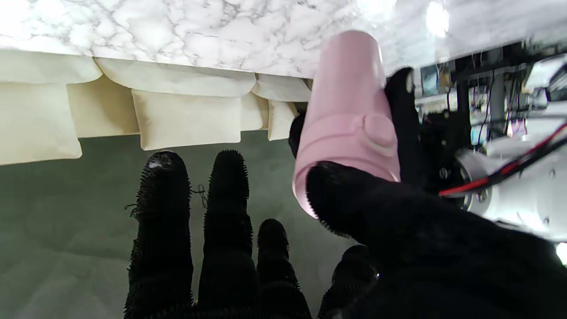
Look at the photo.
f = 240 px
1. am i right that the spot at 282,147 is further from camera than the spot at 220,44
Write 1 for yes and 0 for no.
1
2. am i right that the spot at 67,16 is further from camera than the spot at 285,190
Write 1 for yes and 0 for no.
0
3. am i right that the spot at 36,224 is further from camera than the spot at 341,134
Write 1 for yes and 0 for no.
1
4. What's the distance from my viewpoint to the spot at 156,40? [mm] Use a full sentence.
Relative to the camera, the spot at 156,40 sits at a depth of 387mm.
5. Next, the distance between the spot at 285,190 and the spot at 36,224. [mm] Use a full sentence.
The segment joining the spot at 285,190 and the spot at 36,224 has a length of 704mm.
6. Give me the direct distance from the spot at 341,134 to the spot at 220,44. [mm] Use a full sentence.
The 3D distance between the spot at 341,134 and the spot at 220,44 comes to 379mm.
